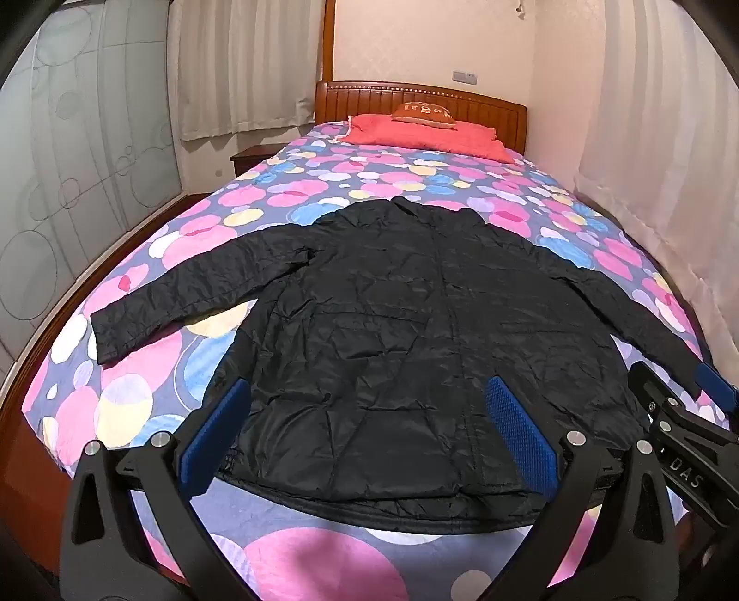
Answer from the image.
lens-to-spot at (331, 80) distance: 1523 mm
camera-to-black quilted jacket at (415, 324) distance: 334 mm
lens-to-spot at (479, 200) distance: 724 mm
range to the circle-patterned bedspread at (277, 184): 797 mm
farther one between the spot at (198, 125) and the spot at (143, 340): The spot at (198, 125)
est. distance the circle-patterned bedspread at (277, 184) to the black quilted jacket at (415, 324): 688 mm
